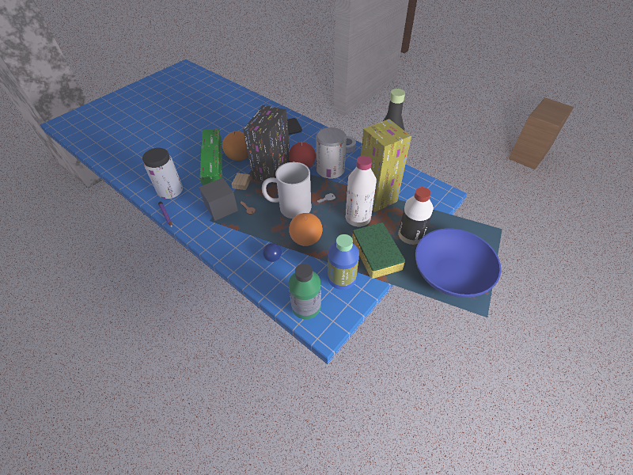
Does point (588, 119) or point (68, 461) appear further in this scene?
point (588, 119)

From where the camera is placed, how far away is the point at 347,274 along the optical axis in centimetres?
71.2

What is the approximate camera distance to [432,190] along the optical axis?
934 millimetres

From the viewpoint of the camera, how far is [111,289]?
1.476 metres

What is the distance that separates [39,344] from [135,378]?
39.9 centimetres

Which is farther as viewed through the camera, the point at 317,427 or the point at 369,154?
the point at 317,427

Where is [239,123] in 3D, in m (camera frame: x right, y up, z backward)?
(-0.234, 0.344, -1.129)

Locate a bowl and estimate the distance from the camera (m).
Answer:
(457, 263), 0.786 m

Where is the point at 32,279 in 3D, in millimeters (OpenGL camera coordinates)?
(-1154, -169, -1513)

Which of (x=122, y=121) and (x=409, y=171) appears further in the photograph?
(x=122, y=121)

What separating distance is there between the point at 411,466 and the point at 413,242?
27.78 inches

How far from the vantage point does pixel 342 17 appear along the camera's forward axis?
1.829 m

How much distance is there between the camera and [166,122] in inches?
44.86

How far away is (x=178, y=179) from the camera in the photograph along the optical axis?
35.89 inches

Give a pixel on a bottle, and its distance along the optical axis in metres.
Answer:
(415, 217), 0.759 metres

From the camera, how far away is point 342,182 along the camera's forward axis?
0.957m

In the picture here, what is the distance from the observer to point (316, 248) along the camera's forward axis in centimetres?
82.2

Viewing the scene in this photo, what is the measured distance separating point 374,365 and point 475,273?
0.633 m

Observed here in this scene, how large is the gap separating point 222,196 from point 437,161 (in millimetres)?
1421
